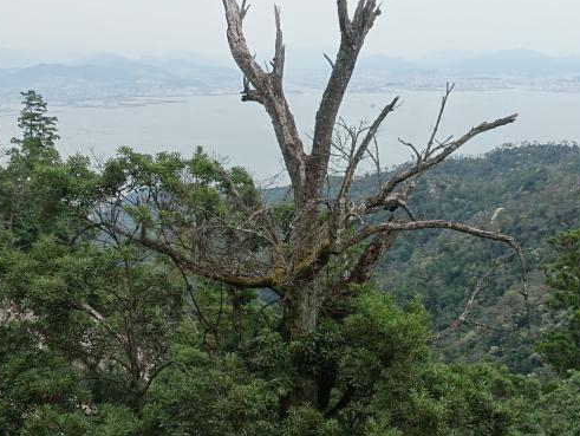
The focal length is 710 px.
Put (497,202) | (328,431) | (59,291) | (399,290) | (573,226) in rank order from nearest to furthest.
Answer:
(328,431)
(59,291)
(399,290)
(573,226)
(497,202)

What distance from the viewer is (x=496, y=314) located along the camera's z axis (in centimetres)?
3410

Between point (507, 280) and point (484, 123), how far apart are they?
3015 cm

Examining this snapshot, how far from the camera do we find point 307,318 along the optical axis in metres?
8.91

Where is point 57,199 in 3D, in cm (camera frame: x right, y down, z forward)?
(-307, -24, 960)

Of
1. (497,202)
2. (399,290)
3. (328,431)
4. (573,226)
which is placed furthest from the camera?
(497,202)

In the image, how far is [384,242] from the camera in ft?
30.9

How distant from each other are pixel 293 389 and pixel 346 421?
2.62ft

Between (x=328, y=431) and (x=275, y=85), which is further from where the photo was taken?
(x=275, y=85)

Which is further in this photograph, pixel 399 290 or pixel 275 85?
pixel 399 290

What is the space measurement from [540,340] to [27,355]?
19.9 meters

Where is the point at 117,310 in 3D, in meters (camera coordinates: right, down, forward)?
(-2.33, 1.26, 9.72)

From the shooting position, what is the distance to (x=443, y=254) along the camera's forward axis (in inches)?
1566

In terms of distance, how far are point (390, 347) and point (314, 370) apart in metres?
1.11

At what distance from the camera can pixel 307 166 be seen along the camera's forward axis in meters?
9.50

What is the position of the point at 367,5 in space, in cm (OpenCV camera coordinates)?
(102, -275, 920)

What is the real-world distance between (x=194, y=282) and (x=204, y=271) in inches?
102

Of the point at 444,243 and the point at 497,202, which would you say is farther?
the point at 497,202

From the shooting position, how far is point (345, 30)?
9181 mm

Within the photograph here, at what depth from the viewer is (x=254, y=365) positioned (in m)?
8.77

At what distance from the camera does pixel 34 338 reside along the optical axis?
357 inches

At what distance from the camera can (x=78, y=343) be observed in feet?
30.5

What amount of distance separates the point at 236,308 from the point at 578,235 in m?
18.3
